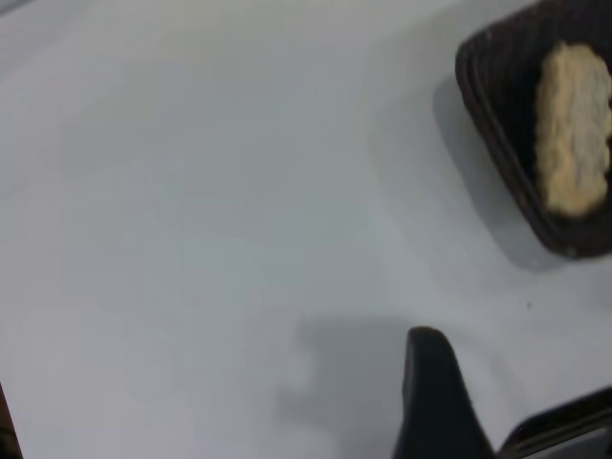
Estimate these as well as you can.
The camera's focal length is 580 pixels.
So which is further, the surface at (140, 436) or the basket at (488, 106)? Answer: The surface at (140, 436).
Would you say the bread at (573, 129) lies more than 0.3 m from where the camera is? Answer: Yes.
